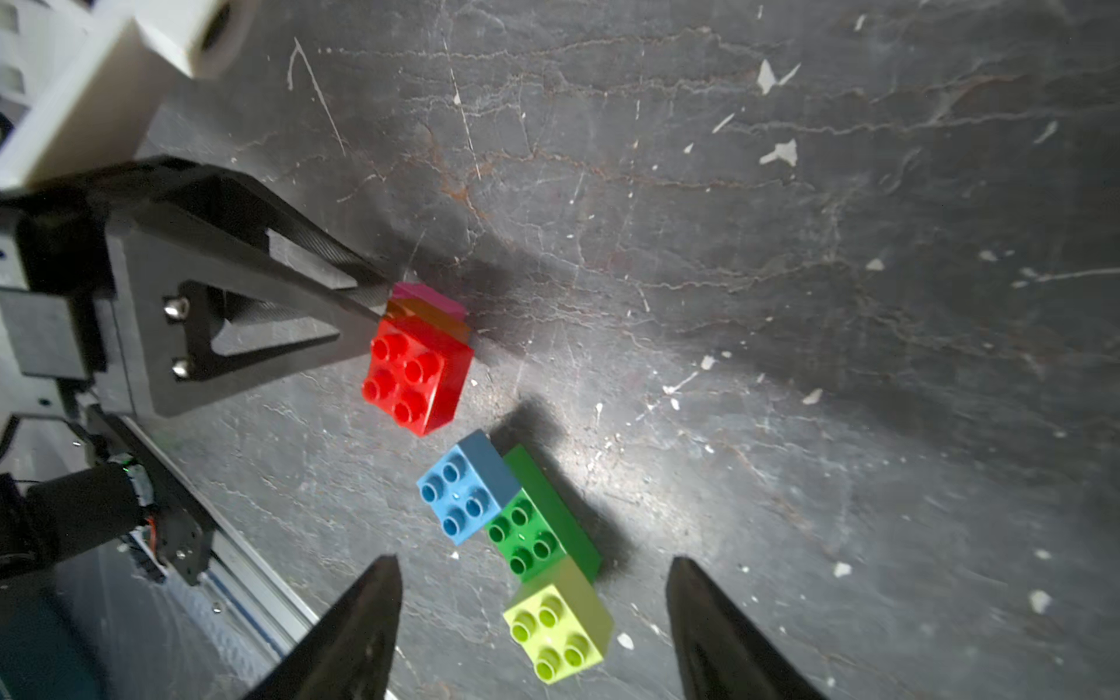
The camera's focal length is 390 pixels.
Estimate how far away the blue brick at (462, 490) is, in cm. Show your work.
Physical size: about 3.7 cm
Edges: (434, 512), (503, 460)
Apparent size = sqrt((503 - 434)^2 + (512 - 460)^2) = 86 px
Depth = focal length * physical size / apparent size = 390 * 3.7 / 86 = 16.8 cm
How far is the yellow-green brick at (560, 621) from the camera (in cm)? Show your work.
Physical size: about 3.6 cm
Edges: (522, 646), (598, 598)
Apparent size = sqrt((598 - 522)^2 + (646 - 598)^2) = 90 px
Depth = focal length * physical size / apparent size = 390 * 3.6 / 90 = 15.6 cm
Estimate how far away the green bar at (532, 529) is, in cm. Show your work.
Physical size: about 3.6 cm
Edges: (500, 552), (566, 506)
Apparent size = sqrt((566 - 500)^2 + (552 - 506)^2) = 80 px
Depth = focal length * physical size / apparent size = 390 * 3.6 / 80 = 17.6 cm
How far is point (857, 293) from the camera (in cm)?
13.2
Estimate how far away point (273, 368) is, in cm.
15.7
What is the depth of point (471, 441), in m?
0.170
